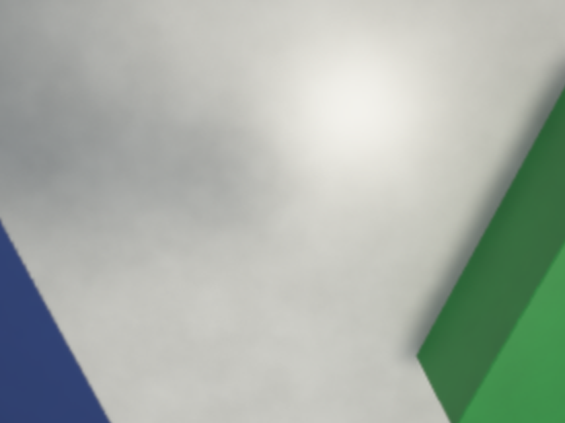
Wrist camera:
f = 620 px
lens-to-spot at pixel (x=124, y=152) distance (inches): 13.8
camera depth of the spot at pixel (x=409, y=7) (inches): 13.3
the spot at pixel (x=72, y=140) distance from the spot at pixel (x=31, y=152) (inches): 1.0
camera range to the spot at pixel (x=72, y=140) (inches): 13.7
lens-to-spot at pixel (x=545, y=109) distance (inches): 14.0
